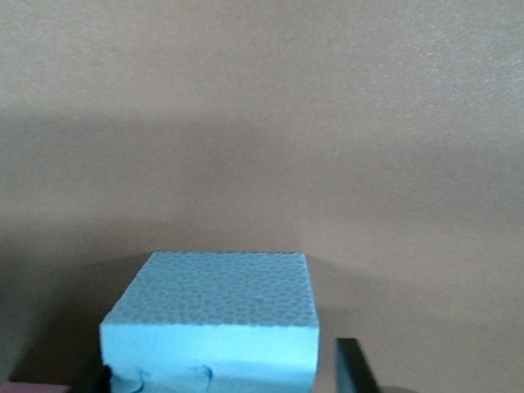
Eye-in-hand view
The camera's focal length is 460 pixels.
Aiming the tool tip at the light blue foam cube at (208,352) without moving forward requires 0.1 inches left and 0.9 inches up.
